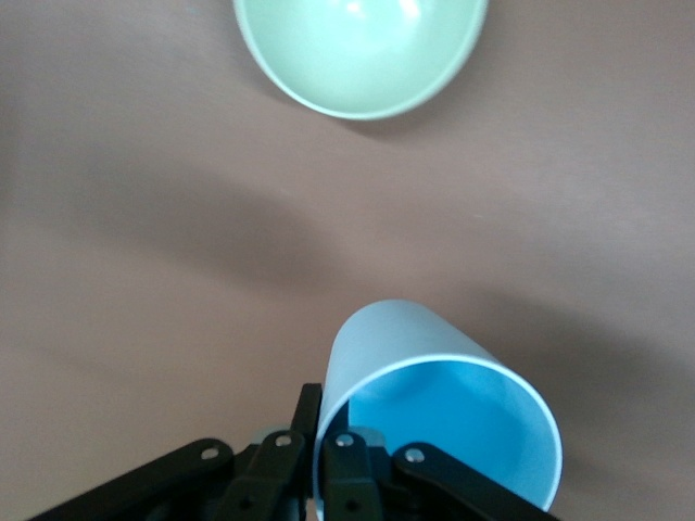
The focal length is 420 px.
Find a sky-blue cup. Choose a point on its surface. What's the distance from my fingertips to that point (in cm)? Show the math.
Where the fingertips would meet: at (324, 424), depth ~ 16.4 cm
Sky-blue cup: at (416, 380), depth ~ 21.4 cm
Forward = object depth - fingertip depth = 21.4 - 16.4 = 5.0 cm
Right of the fingertips ~ 4.4 cm
Down from the fingertips ~ -0.3 cm
Distance = sqrt(forward**2 + right**2 + down**2) = sqrt(5.0**2 + 4.4**2 + (-0.3)**2) = 6.7 cm
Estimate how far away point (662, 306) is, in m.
0.33
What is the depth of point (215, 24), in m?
0.28
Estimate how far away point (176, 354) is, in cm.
35.5
